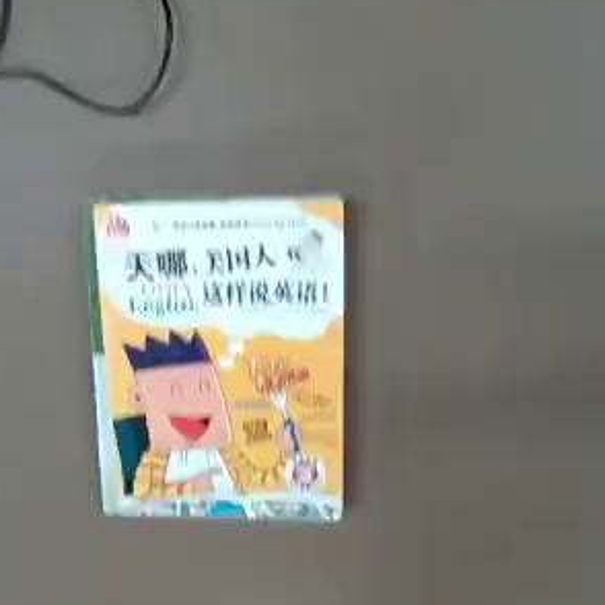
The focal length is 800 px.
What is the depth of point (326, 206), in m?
0.546
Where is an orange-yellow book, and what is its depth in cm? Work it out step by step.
Pixel: (223, 363)
Endpoints: (219, 200), (219, 515)
Size in the image = 515 - 200 = 315 px
Actual size: about 23.6 cm
Distance = focal length * actual size / size in the image = 800 * 23.6 / 315 = 59.9 cm
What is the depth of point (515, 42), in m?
0.533
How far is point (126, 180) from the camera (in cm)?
58.9
